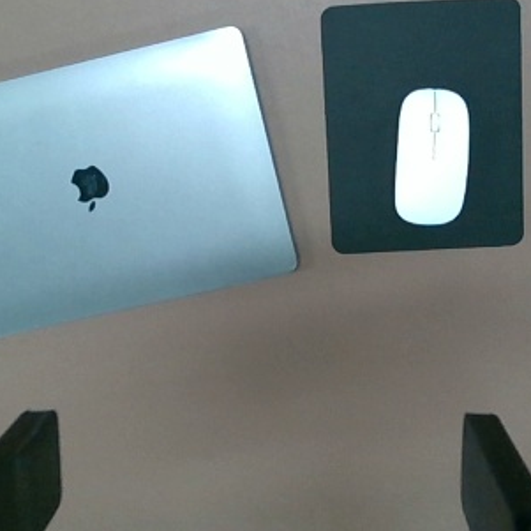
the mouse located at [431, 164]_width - 6.0 centimetres
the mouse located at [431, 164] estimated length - 11.4 centimetres
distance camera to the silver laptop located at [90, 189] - 57.1 centimetres
